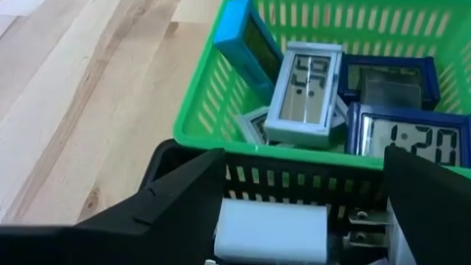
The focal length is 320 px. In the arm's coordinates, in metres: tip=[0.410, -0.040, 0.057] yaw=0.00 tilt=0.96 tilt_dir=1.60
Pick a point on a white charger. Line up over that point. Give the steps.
White charger: pixel (270, 230)
Where the gripper would land: (303, 203)
Gap right in the picture ≈ -0.015 m
Gap up in the picture ≈ -0.016 m
Picture right, in the arm's axes = (cos(yaw), sin(yaw)) = (cos(0.00), sin(0.00)) = (1.000, 0.000)
Picture up, in the arm's axes = (-sin(yaw), cos(yaw)) = (0.000, 1.000)
Move = gap right · picture right + gap up · picture up = -0.015 · (1.000, 0.000) + (-0.016) · (0.000, 1.000) = (-0.015, -0.016) m
Target = tip + move = (0.410, -0.040) + (-0.015, -0.016) = (0.395, -0.056) m
Distance to move = √((-0.015)² + (-0.016)²) = 0.022 m
Lined up to begin with (within 0.02 m)? 0.022 ≥ 0.02, so no
